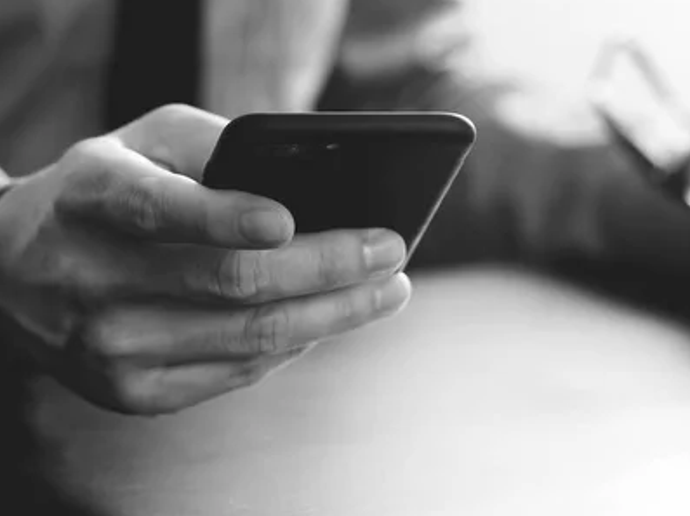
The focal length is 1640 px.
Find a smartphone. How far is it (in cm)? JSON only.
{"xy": [346, 165], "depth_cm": 49.6}
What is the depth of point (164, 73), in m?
0.873
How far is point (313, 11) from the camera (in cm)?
88.4
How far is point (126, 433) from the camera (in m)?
0.568
